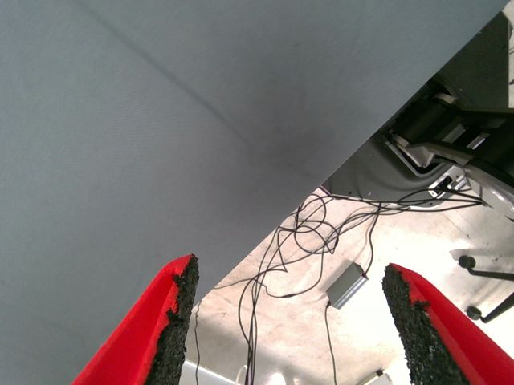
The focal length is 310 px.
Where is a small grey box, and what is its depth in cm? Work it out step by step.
Pixel: (348, 286)
Endpoints: (329, 304), (362, 268)
Size in pixels = sqrt((362 - 329)^2 + (304 - 268)^2) = 49 px
Real size: about 23.1 cm
Distance from the camera = focal length * real size / size in pixels = 310 * 23.1 / 49 = 146.1 cm
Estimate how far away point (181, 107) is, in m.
0.214
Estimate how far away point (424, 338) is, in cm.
7.3
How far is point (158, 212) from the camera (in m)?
0.248
